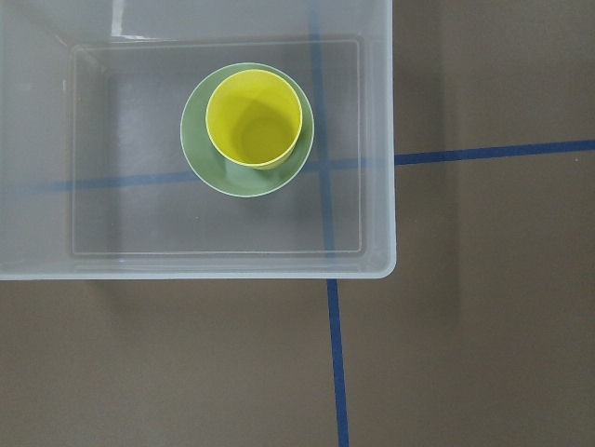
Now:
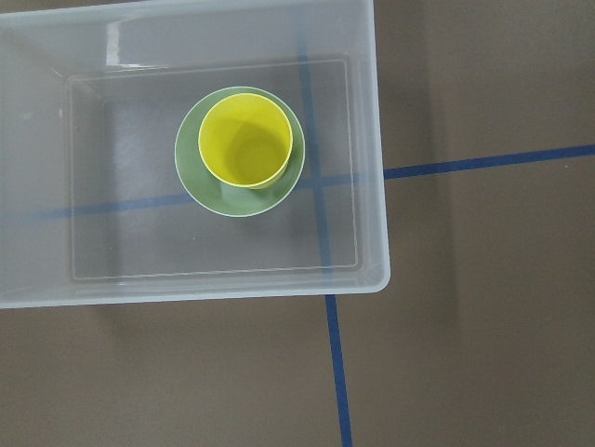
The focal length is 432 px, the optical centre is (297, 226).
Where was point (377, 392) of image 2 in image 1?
[375, 379]
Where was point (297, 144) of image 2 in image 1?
[306, 125]
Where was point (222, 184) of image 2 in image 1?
[228, 163]
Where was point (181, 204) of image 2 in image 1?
[185, 182]
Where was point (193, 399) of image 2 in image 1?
[190, 378]
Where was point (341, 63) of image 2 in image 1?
[354, 44]
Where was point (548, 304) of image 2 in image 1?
[551, 298]
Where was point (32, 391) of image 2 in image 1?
[28, 364]
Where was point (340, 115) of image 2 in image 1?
[350, 97]
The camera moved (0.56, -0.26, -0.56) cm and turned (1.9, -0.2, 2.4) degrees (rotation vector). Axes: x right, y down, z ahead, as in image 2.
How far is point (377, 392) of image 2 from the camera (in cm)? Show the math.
In image 1: (375, 379)
Lens distortion: small
Corrected for the turn = (375, 379) rotated by (-1.9, 0.2, -2.4) degrees = (384, 392)
Parallax in x = 384 - 377 = 7 px, too small to triangulate
Estimated depth ≈ 41.5 cm
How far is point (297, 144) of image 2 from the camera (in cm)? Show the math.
In image 1: (306, 125)
Lens distortion: small
Corrected for the turn = (306, 125) rotated by (-1.9, 0.2, -2.4) degrees = (304, 140)
Parallax in x = 304 - 297 = 7 px, too small to triangulate
Estimated depth ≈ 39.5 cm
